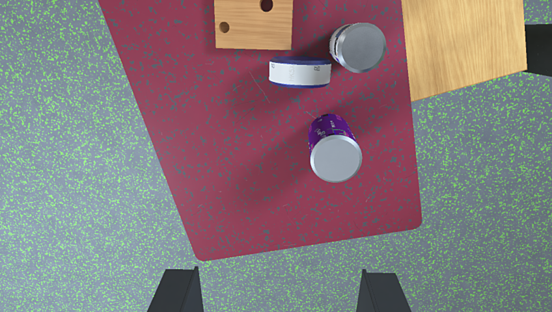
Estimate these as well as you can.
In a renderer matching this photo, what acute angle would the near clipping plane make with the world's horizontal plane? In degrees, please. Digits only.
21
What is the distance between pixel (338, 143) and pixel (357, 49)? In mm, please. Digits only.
115
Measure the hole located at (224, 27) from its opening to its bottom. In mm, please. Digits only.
10
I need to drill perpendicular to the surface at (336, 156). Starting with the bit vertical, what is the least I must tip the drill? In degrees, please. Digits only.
0
